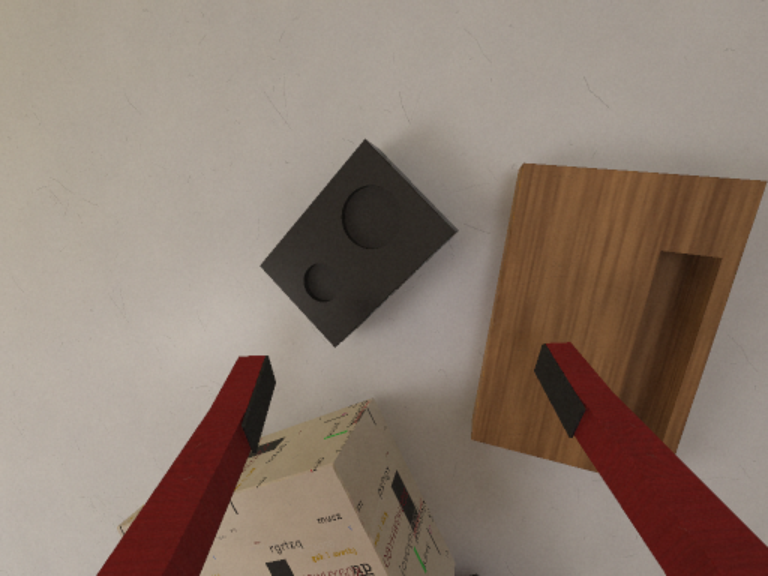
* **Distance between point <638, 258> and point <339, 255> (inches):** 5.1 in
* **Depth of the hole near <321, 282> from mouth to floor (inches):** 0.2 in
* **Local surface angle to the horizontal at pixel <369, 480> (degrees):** 90°
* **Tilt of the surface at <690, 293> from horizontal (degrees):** 89°
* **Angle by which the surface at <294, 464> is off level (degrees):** 90°
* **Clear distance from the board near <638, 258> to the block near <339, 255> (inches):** 0.9 in
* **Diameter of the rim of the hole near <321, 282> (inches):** 0.8 in
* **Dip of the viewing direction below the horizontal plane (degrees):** 71°
